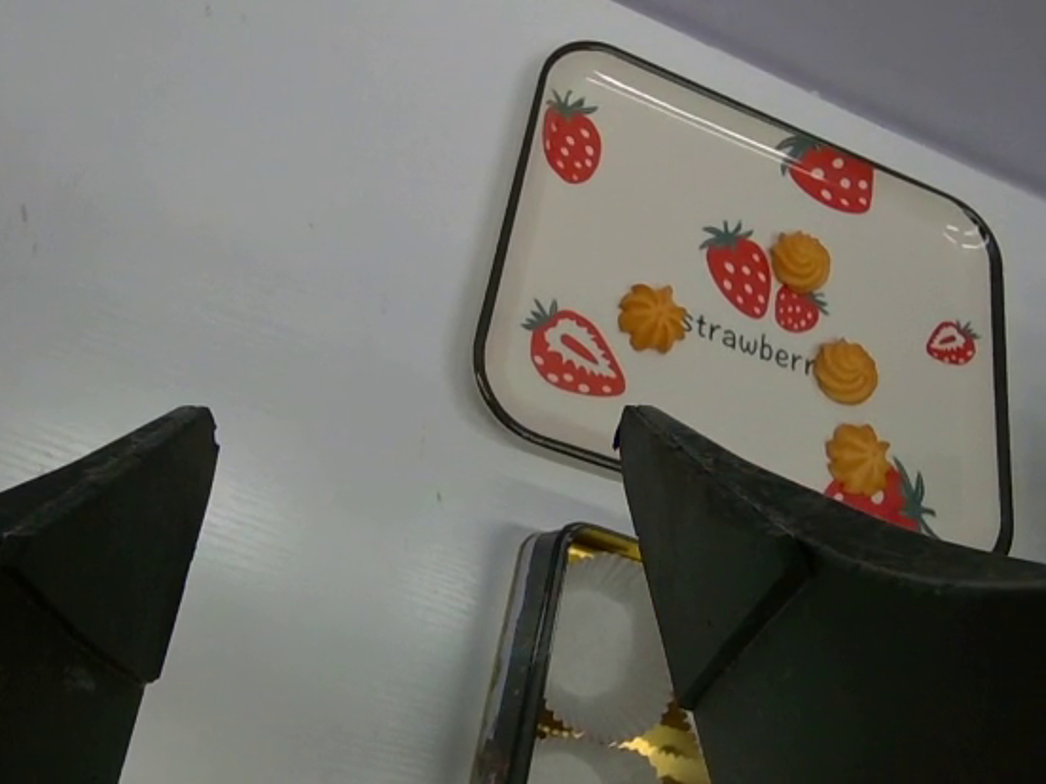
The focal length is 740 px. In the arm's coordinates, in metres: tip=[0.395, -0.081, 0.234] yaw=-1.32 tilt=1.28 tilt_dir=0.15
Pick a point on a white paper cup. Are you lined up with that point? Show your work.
White paper cup: at (611, 680)
Spot straight below the gripper: (301, 539)
Offset right in the picture ≈ 0.151 m
Offset up in the picture ≈ -0.064 m
Picture right, in the arm's axes = (cos(yaw), sin(yaw)) = (cos(-1.32), sin(-1.32)) = (0.248, -0.969)
Picture up, in the arm's axes = (-sin(yaw), cos(yaw)) = (0.969, 0.248)
Move = offset right · picture right + offset up · picture up = 0.151 · (0.248, -0.969) + (-0.064) · (0.969, 0.248) = (-0.025, -0.162) m
Target = tip + move = (0.395, -0.081) + (-0.025, -0.162) = (0.370, -0.243) m
Distance to move = √((-0.025)² + (-0.162)²) = 0.164 m
Lined up (within 0.02 m)? 0.164 ≥ 0.02, so no
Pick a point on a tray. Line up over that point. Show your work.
Tray: at (649, 177)
Spot straight below the gripper: (301, 539)
Offset right in the picture ≈ 0.199 m
Offset up in the picture ≈ 0.221 m
Picture right, in the arm's axes = (cos(yaw), sin(yaw)) = (cos(-1.32), sin(-1.32)) = (0.248, -0.969)
Picture up, in the arm's axes = (-sin(yaw), cos(yaw)) = (0.969, 0.248)
Move = offset right · picture right + offset up · picture up = 0.199 · (0.248, -0.969) + 0.221 · (0.969, 0.248) = (0.264, -0.138) m
Target = tip + move = (0.395, -0.081) + (0.264, -0.138) = (0.659, -0.219) m
Distance to move = √(0.264² + (-0.138)²) = 0.298 m
Already lined up (within 0.02 m)? 0.298 ≥ 0.02, so no
